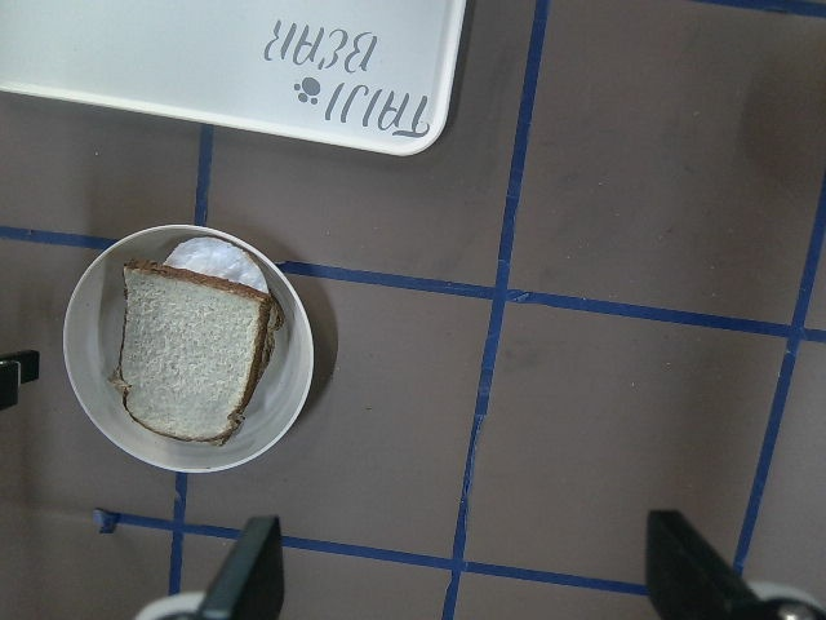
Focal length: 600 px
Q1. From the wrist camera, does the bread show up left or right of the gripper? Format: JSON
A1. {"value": "left"}

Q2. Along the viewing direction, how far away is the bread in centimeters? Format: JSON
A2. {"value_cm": 46.9}

